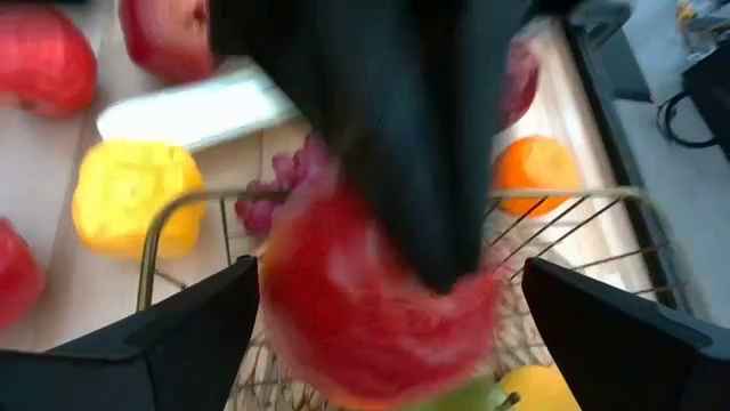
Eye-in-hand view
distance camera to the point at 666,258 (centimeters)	37.1
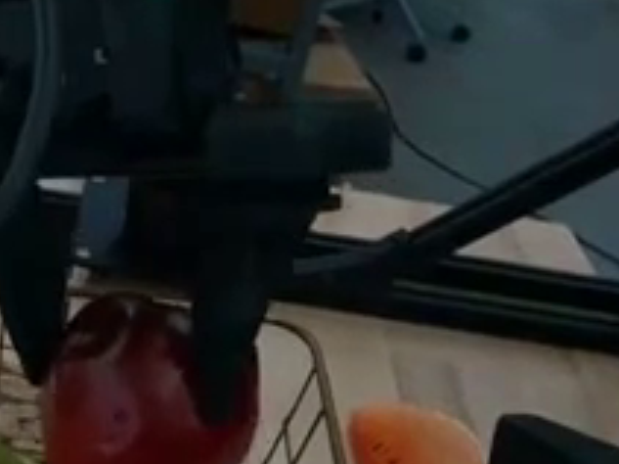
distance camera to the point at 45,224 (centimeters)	34.6
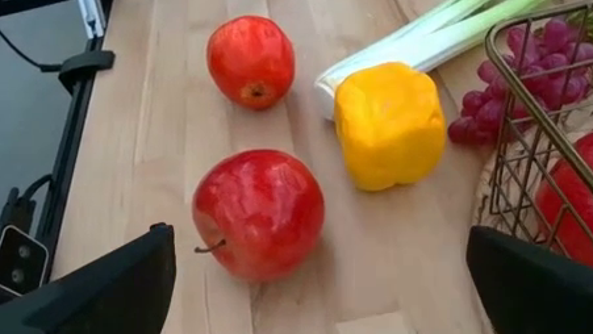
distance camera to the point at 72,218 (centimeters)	33.5
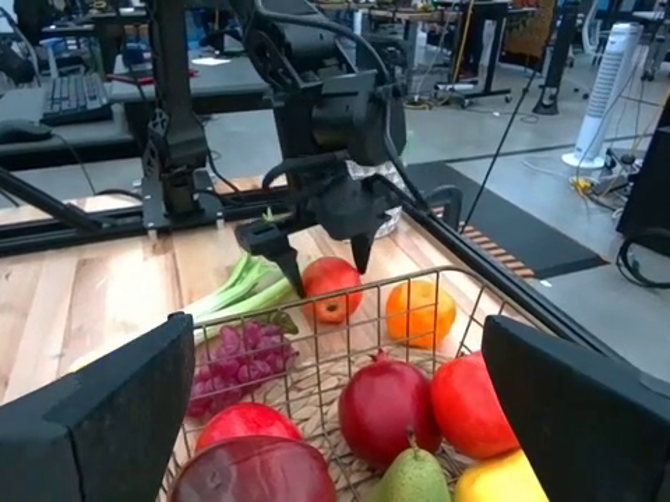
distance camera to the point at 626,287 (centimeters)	206.8
